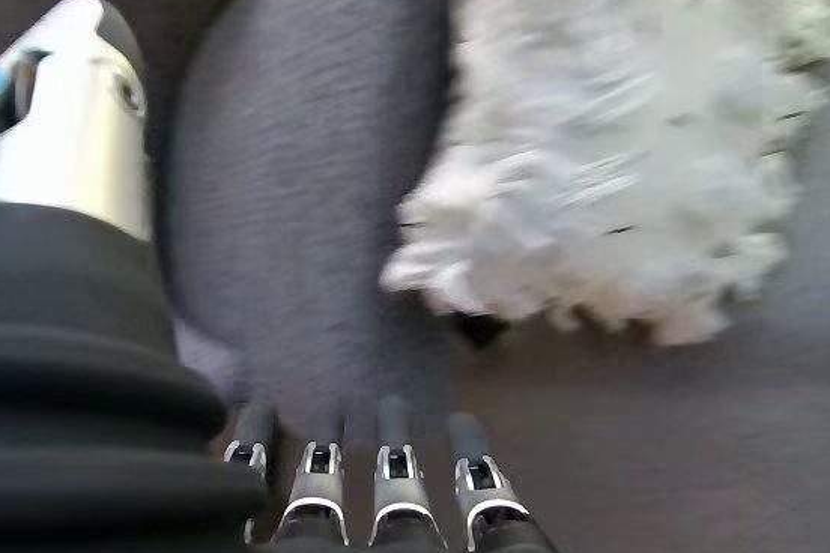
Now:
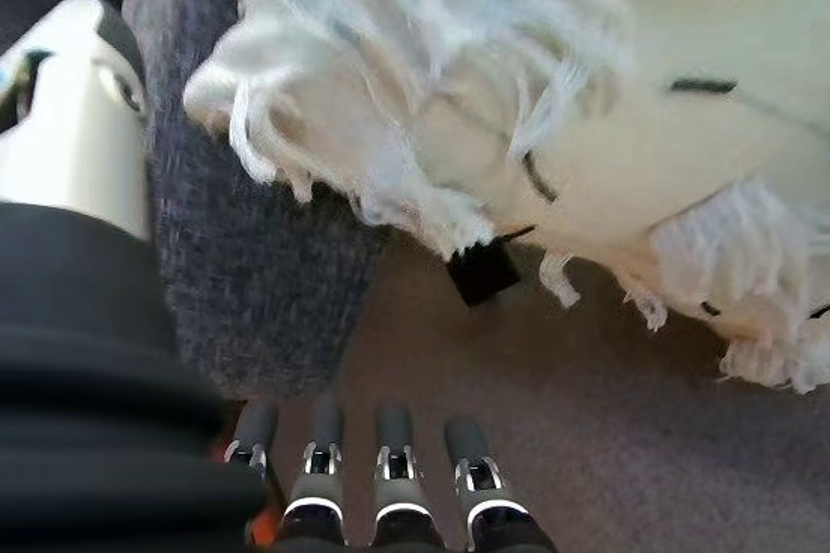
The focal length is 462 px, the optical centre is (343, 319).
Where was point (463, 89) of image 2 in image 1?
[528, 243]
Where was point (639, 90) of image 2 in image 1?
[591, 227]
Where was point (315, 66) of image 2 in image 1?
[463, 247]
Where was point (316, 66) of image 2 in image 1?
[464, 246]
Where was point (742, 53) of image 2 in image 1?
[623, 206]
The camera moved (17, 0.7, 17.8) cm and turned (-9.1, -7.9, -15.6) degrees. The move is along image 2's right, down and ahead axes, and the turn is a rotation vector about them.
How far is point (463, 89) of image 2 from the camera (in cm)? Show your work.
In image 1: (528, 243)
Lens distortion: small
With the camera's turn undone = (528, 243) rotated by (9.1, 7.9, 15.6) degrees = (640, 226)
Parallax in x = 640 - 463 = 177 px
Pixels from centre = 640 - 343 = 297 px
Depth = (focal length × move right - pixels from centre × move ahead) / parallax = (462 × 17 - 297 × 17.8) / 177 = (7854 - 5286.6) / 177 = 2567.4 / 177 = 14.5 cm
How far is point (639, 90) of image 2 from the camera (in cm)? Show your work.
In image 1: (591, 227)
Lens distortion: small
With the camera's turn undone = (591, 227) rotated by (9.1, 7.9, 15.6) degrees = (720, 226)
Parallax in y = 226 - 90 = 136 px
Pixels from centre = 226 - 319 = -93 px
Depth = (focal length × move down - pixels from centre × move ahead) / parallax = (462 × 0.7 - (-93) × 17.8) / 136 = (323.4 - (-1655.4)) / 136 = 1978.8 / 136 = 14.5 cm
